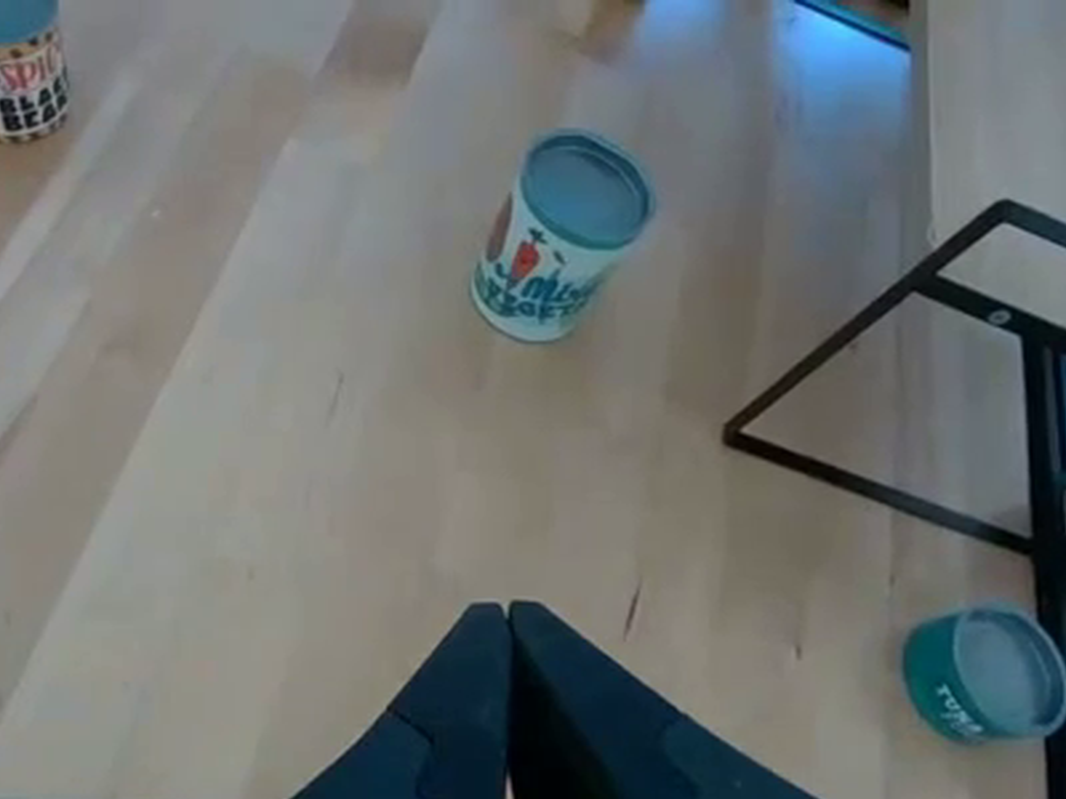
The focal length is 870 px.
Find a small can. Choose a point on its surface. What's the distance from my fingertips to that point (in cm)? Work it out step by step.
Where the fingertips would meet: pixel (498, 639), depth ≈ 11.0 cm
Small can: pixel (574, 217), depth ≈ 38.9 cm
Forward = object depth − fingertip depth = 38.9 − 11.0 = 27.9 cm
Right of the fingertips ≈ 6.0 cm
Down from the fingertips ≈ -14.2 cm
Straight-line distance = √(forward² + right² + down²) = √(27.9² + 6.0² + (-14.2)²) = 31.9 cm
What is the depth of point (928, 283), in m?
0.334
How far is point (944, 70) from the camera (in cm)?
38.4
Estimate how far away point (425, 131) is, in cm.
49.4
